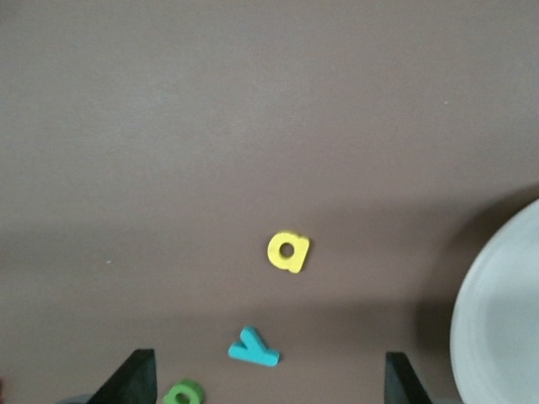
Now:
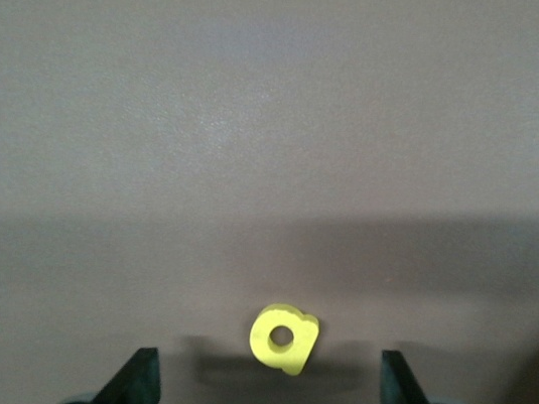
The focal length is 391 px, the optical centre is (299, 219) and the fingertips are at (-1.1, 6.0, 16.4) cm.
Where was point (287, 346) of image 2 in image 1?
[290, 255]
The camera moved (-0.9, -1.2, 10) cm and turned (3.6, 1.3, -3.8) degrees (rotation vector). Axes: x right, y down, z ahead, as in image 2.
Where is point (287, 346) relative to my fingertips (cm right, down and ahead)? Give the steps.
In image 1: (290, 255)
Lens distortion: small
Corrected for the turn = (290, 255) rotated by (-3.6, -1.3, 3.8) degrees = (278, 279)
Parallax in y = 279 - 346 = -67 px
Pixels from centre = 279 - 219 = 60 px
Depth = (focal length * move down - pixels from centre * move ahead) / parallax = (391 * (-1.2) - 60 * 10) / (-67) = (-469.2 - 600) / (-67) = -1069.2 / (-67) = 16.0 cm
Right of the camera = (x - centre x) * depth / focal length = (287 - 299) * 16.0 / 391 = -0.5 cm
Down from the camera = (y - centre y) * depth / focal length = (346 - 219) * 16.0 / 391 = 5.2 cm
From the fingertips = (right, down, depth) - fingertips = (-0.5, 5.2, 16.0) - (-1.1, 6.0, 16.4) = (0.6, -0.8, -0.4) cm
Would the fingertips close on that exact spot? yes
